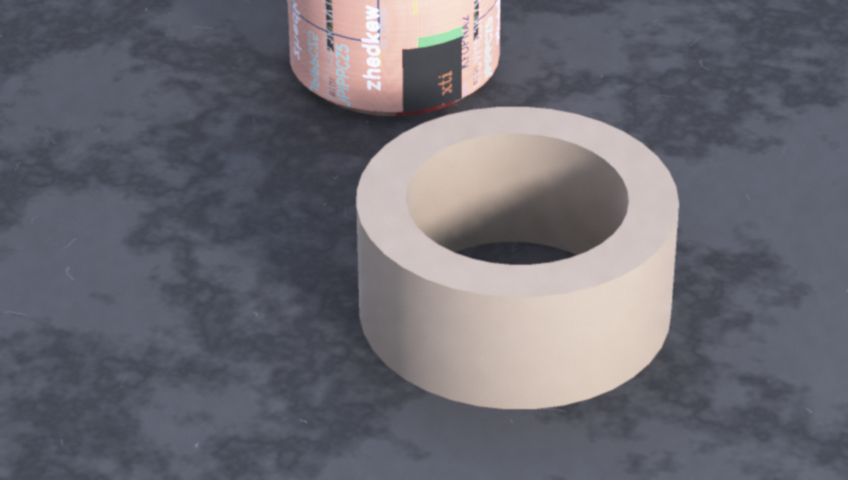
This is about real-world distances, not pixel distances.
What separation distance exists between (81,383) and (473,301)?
140 mm

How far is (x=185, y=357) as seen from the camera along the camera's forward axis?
0.825 meters

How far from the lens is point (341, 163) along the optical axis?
916mm

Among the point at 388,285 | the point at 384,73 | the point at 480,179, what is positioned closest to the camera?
the point at 388,285

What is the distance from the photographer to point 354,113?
3.095 ft

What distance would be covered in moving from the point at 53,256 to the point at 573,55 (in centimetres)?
23.6

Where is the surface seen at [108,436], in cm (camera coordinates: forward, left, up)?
(79.3, 10.4, -6.5)

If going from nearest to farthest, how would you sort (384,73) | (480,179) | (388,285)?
1. (388,285)
2. (480,179)
3. (384,73)

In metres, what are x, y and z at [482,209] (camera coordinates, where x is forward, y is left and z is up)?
(0.866, -0.021, 0.011)

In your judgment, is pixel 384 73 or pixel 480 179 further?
pixel 384 73

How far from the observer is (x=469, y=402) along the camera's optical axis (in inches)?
31.67

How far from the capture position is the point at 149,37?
98.9 cm

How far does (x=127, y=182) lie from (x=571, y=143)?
0.177 meters

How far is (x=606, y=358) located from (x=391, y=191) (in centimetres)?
9.3

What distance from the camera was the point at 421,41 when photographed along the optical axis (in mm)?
916

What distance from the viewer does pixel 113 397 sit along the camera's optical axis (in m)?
0.809

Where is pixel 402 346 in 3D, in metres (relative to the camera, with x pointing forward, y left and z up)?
(0.807, 0.007, -0.036)

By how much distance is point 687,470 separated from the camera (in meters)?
0.778

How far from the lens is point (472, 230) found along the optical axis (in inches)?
34.24

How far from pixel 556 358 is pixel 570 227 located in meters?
0.086

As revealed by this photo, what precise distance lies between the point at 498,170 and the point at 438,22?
0.084 m

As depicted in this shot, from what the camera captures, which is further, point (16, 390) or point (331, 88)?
point (331, 88)
